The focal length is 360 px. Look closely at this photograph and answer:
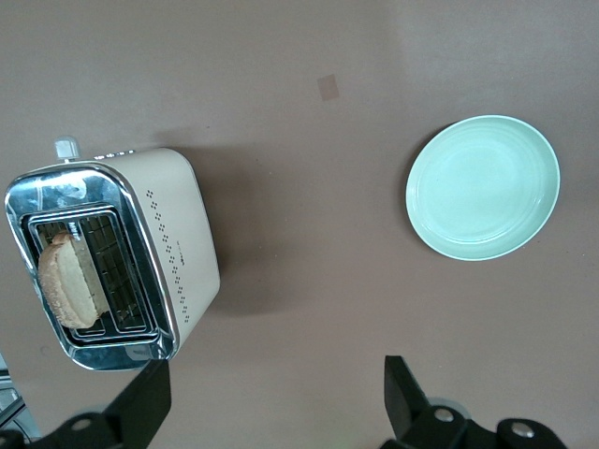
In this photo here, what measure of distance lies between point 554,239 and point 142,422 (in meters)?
0.580

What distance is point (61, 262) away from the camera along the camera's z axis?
1.186 ft

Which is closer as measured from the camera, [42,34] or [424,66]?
[424,66]

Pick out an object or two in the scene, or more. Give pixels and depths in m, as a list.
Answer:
- pale mint-green plate (482, 187): 0.501 m
- cream toaster (179, 253): 0.438 m

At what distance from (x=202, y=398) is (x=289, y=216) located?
1.302ft

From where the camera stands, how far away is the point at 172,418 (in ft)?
2.287

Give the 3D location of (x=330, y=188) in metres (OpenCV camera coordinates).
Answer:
(0.041, -0.058, 0.527)

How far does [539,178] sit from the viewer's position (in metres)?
0.487

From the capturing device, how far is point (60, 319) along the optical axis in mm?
371

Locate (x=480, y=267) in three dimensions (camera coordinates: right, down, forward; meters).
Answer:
(0.268, 0.060, 0.544)

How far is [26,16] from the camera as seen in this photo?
0.492 metres

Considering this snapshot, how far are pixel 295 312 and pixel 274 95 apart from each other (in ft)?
1.106

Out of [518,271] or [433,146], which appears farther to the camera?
[518,271]

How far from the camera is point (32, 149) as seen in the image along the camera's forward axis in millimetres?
549

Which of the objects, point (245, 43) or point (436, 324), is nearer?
point (245, 43)

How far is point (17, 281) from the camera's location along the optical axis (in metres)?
0.624

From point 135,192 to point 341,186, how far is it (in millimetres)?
275

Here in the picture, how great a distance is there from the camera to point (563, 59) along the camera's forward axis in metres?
0.450
